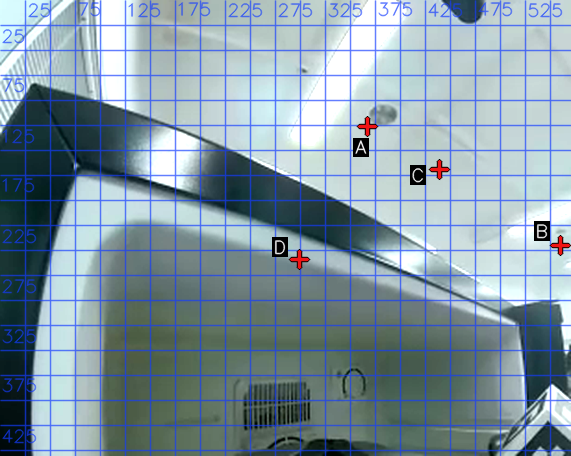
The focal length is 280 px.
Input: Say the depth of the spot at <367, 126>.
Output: Roughly 287 cm
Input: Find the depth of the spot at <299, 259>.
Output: Roughly 9 cm
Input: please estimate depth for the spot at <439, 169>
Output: Roughly 318 cm
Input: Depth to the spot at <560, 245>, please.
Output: Roughly 349 cm
